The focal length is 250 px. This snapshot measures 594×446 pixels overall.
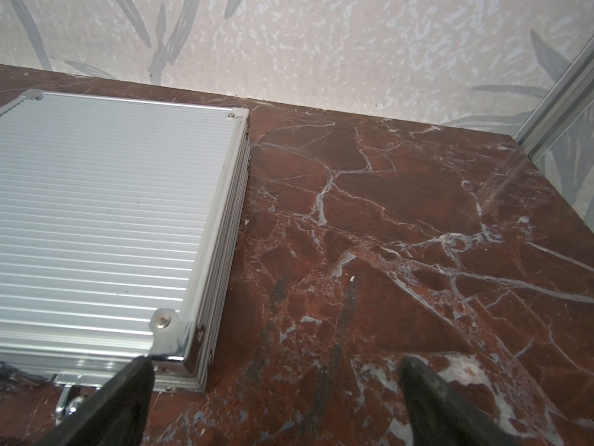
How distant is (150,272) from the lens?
0.12 metres

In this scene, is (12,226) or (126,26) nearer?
(12,226)

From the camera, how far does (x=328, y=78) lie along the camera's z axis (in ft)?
1.31

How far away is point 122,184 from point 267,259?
0.377 feet

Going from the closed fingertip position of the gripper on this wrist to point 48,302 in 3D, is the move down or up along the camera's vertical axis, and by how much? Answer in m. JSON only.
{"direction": "up", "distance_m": 0.018}

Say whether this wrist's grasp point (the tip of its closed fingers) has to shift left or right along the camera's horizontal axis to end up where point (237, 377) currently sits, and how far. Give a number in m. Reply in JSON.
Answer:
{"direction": "left", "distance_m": 0.028}

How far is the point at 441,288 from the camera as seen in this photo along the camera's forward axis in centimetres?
21.2

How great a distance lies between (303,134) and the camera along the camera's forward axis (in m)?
0.34

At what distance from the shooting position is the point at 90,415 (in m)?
0.06

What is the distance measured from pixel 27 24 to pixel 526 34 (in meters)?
0.73

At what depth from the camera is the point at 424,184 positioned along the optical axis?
0.30 meters

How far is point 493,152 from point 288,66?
31.0 centimetres

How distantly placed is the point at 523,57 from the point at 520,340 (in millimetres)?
360

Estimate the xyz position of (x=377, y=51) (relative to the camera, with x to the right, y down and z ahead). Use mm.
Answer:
(112, -229, 372)

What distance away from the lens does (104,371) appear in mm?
102

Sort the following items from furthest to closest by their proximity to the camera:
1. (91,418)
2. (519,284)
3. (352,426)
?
1. (519,284)
2. (352,426)
3. (91,418)

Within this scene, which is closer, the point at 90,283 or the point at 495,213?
the point at 90,283

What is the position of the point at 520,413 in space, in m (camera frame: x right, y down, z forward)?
(0.132, 0.106, 0.163)

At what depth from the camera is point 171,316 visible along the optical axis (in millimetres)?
105

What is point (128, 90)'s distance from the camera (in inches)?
14.36

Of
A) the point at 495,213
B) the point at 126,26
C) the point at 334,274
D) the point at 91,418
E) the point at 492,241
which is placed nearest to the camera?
the point at 91,418

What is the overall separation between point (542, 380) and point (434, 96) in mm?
360

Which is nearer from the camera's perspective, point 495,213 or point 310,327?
point 310,327

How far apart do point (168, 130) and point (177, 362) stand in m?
0.17

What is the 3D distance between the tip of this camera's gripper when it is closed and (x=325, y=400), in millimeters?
76

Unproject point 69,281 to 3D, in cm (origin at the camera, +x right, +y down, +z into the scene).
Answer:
(-10.7, 2.6, 10.8)

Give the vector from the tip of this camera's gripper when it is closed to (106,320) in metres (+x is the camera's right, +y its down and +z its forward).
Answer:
(-0.073, -0.012, 0.005)
